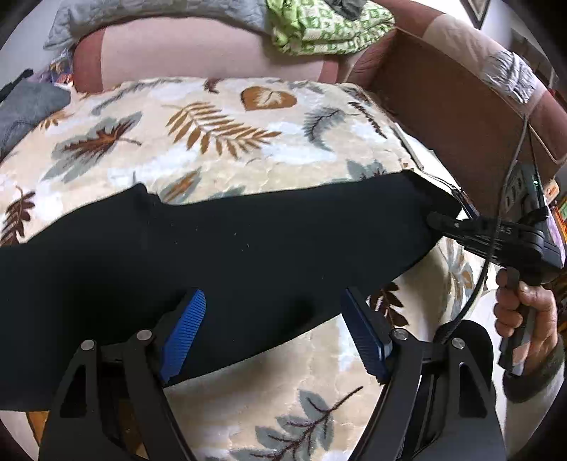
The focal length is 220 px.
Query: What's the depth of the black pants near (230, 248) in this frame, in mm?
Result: 152
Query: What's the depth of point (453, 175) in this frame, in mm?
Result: 478
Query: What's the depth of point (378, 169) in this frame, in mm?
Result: 319
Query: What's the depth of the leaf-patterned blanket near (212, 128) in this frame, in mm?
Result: 266
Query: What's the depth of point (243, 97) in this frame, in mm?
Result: 351
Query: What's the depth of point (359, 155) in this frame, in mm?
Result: 328
